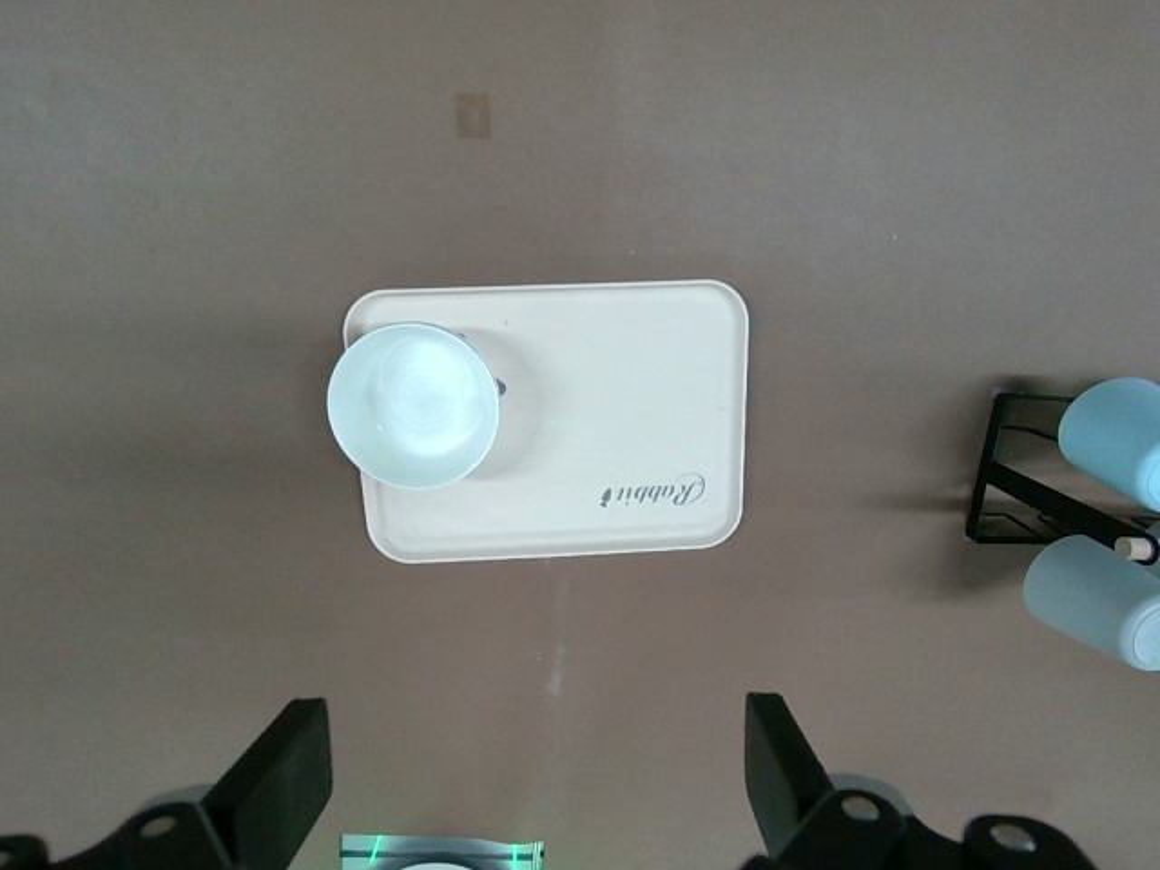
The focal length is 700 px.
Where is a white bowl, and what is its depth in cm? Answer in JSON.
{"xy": [412, 397], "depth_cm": 53.2}
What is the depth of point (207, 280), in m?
0.515
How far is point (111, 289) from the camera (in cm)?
51.3
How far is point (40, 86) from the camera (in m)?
0.475
